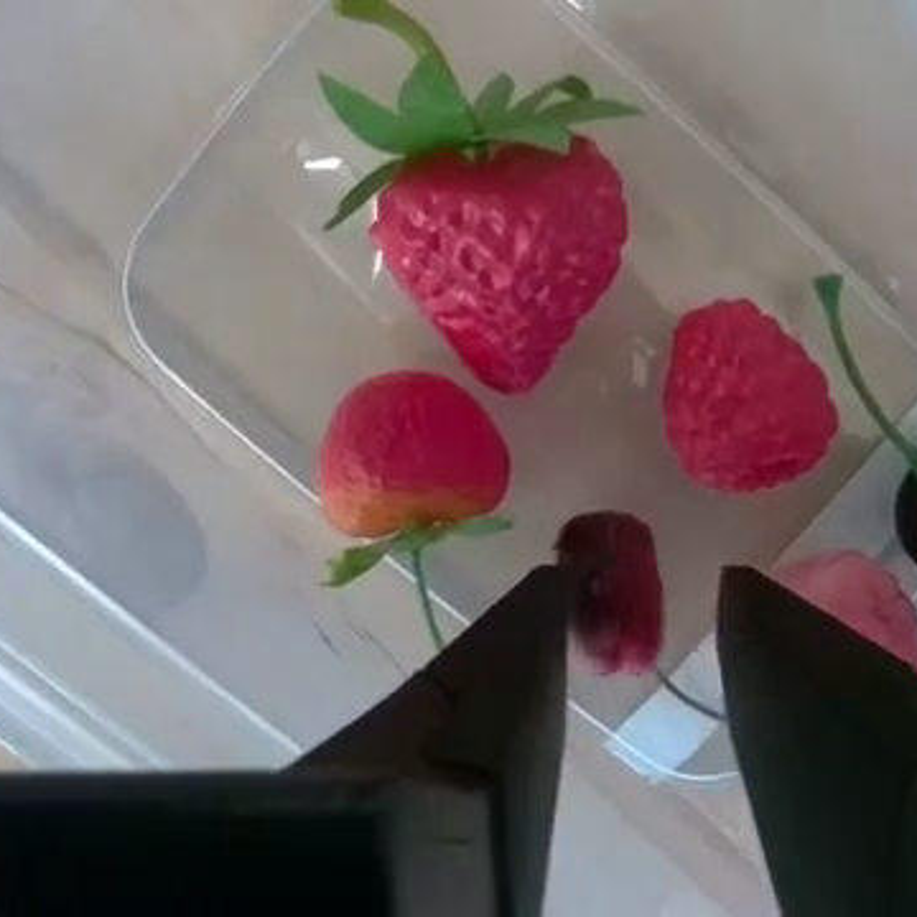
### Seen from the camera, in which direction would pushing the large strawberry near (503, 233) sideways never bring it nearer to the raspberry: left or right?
Left.

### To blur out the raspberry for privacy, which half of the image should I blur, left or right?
Right.

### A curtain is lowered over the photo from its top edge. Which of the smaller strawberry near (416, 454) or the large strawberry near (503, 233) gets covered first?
The large strawberry.

